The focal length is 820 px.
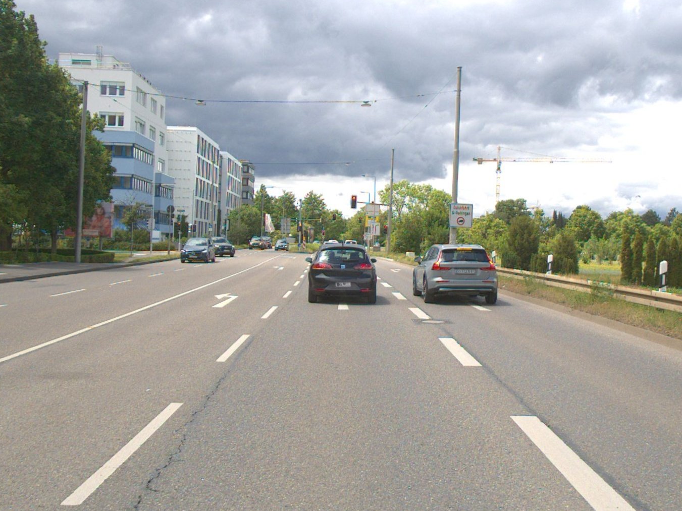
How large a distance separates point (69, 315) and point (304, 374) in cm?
856

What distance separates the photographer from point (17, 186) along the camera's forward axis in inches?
1668

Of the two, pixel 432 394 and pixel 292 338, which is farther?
pixel 292 338

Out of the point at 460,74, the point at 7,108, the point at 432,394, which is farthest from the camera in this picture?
the point at 460,74

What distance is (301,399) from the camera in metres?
7.99

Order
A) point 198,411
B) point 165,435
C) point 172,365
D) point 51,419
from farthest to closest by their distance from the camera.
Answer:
point 172,365
point 198,411
point 51,419
point 165,435

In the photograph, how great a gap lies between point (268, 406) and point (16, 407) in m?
2.26

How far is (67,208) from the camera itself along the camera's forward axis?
47.5 m

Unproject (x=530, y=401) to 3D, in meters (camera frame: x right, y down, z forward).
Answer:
(1.86, 1.36, 7.94)

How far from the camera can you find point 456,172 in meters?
44.4

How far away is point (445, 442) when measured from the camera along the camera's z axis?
252 inches

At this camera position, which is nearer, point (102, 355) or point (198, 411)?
point (198, 411)

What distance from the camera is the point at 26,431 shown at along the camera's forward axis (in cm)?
662

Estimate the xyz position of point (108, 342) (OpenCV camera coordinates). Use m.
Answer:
(-3.40, 1.22, 12.05)

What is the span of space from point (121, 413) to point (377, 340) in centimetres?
606

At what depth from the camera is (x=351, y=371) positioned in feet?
31.9

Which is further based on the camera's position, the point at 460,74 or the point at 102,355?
the point at 460,74

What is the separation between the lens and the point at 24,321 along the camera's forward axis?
15301 millimetres

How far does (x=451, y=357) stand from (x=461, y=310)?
7586 millimetres

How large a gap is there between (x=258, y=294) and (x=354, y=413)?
15760 millimetres

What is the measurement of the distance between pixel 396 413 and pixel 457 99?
3853 centimetres

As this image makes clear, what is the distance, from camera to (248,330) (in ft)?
46.4

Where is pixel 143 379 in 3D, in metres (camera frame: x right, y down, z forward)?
(-2.18, 1.30, 9.08)
